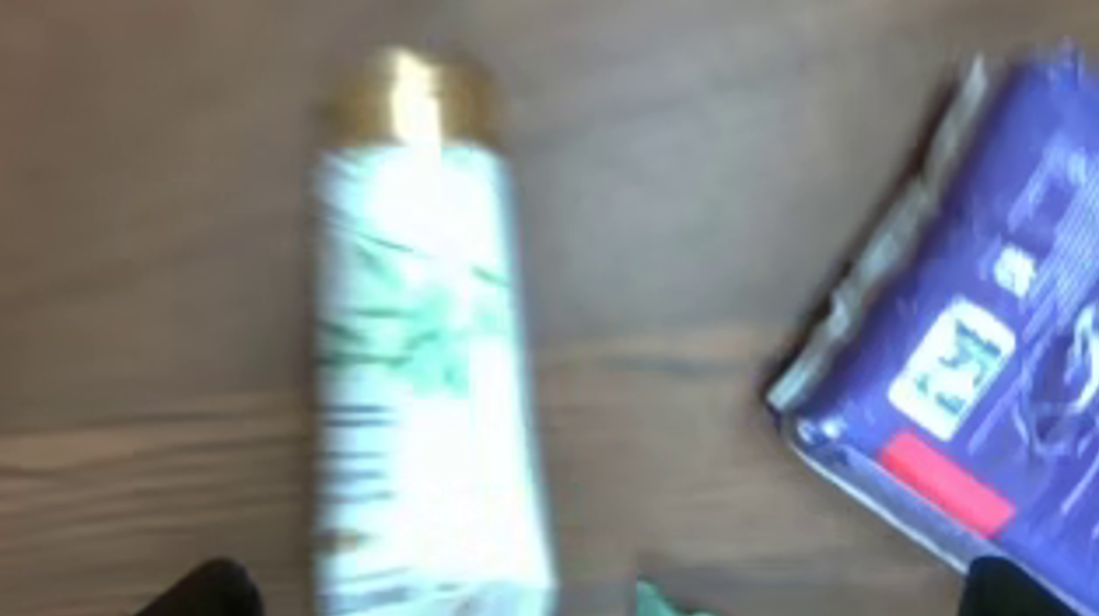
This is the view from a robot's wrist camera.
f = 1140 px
Q: If only a small patch of counter is free, is the purple packet @ (1065, 379) the worse one to put there rather than the gold cap @ (414, 96)?
A: yes
Q: If someone who confuses left with right were asked to point at the object on the left here, which would they point at, the pantene tube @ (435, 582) or the purple packet @ (1065, 379)?
A: the purple packet
Q: If this photo were flipped horizontally, which side of the purple packet @ (1065, 379) would the pantene tube appear on, left or right?
A: right
Q: Ranked by vertical place in the image, with rank 1 nearest the top edge, which of the purple packet @ (1065, 379) or the pantene tube has the higher-numbered rank?
A: the pantene tube
